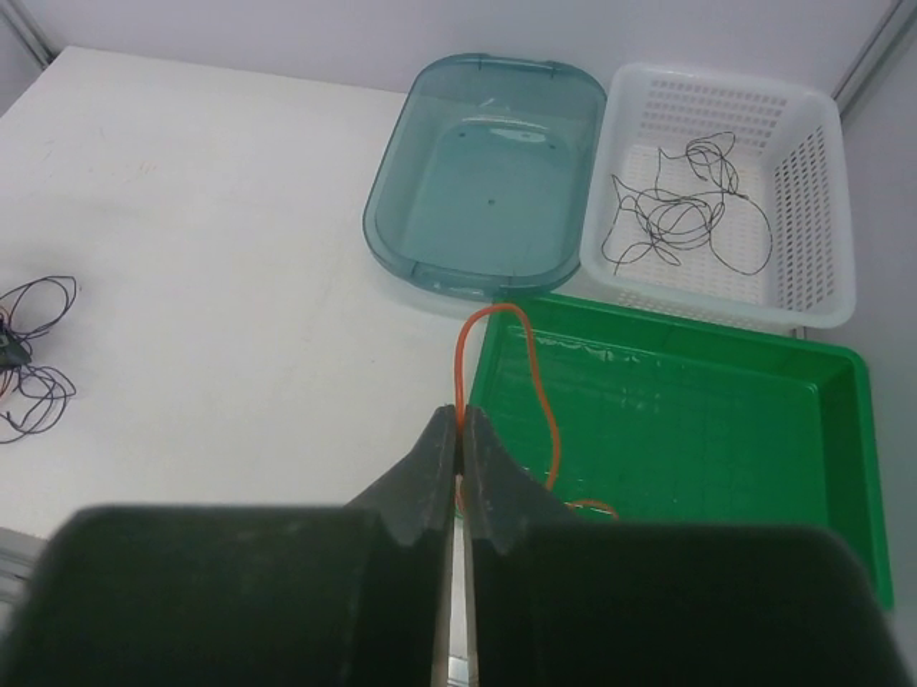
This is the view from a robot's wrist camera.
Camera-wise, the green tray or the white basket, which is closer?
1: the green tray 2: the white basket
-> 1
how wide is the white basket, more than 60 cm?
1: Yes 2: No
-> 2
